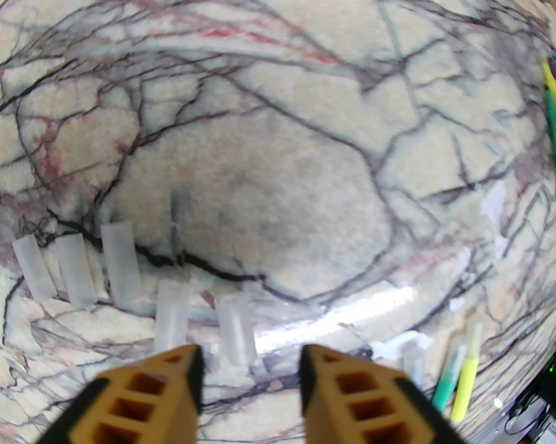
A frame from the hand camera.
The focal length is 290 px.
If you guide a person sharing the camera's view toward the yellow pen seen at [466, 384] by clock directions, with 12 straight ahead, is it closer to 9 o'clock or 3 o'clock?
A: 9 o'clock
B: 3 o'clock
B
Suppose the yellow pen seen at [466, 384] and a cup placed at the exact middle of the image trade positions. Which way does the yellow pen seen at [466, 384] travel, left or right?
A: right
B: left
B
